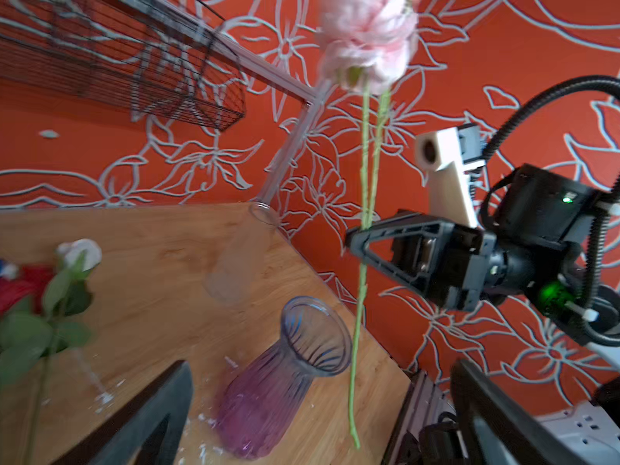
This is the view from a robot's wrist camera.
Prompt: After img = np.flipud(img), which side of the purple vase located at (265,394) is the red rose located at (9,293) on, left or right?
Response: Left.

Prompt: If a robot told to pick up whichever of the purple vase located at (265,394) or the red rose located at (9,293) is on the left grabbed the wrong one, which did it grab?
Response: The purple vase.

